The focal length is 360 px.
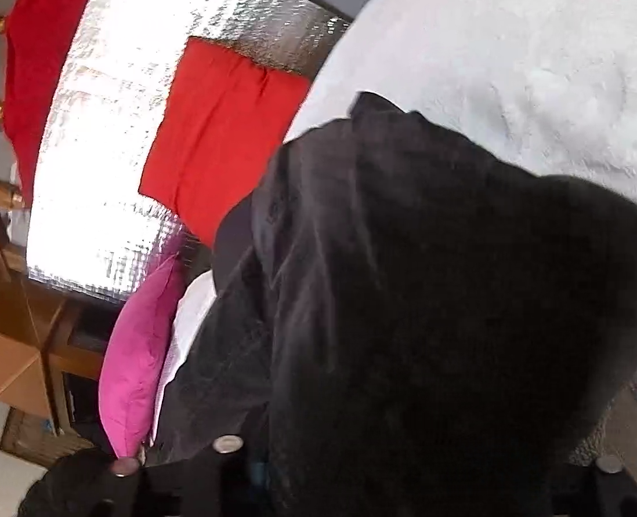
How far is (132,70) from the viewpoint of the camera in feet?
2.220

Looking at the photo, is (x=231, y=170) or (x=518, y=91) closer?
(x=518, y=91)

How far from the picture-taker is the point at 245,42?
0.699m

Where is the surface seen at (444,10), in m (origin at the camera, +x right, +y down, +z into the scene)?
(0.082, -0.179, 0.197)

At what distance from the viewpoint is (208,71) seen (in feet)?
2.093

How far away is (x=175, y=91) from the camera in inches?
27.23

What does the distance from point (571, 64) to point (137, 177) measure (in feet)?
3.057

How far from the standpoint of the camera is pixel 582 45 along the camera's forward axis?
94 mm

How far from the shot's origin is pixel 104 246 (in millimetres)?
895

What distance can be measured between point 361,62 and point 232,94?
0.385 m

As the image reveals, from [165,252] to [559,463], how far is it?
1.024m

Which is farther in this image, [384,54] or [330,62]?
[330,62]

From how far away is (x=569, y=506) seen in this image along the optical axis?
53 millimetres

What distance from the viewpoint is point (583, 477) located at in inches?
2.19

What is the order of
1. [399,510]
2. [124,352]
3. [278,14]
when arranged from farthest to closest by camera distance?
[278,14], [124,352], [399,510]

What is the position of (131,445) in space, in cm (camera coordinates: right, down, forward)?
(-42.6, 39.6, 62.9)

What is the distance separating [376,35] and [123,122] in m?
0.702

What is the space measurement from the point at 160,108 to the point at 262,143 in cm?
35.9

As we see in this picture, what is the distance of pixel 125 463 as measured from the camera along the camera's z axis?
0.241 ft

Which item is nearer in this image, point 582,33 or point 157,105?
point 582,33

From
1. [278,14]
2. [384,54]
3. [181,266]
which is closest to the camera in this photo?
[384,54]

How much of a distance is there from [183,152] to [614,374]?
2.583ft

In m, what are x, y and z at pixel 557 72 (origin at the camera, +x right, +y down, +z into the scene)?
(0.091, -0.077, 0.104)
